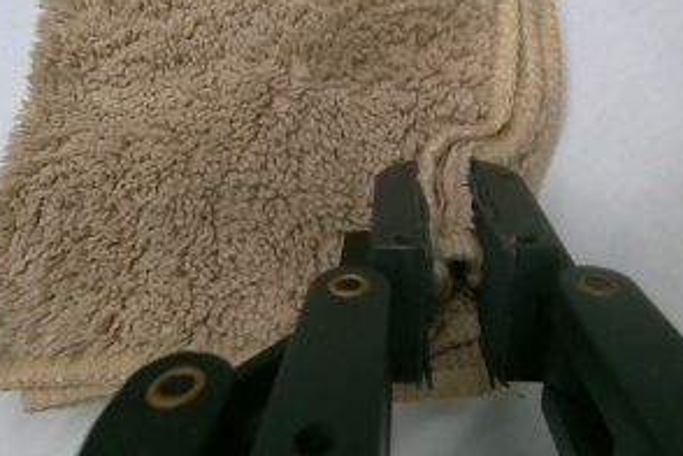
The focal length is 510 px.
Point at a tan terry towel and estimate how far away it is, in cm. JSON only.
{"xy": [291, 43], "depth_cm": 11.1}
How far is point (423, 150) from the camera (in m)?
0.10
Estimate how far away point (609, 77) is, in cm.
12.3
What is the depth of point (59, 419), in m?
0.11
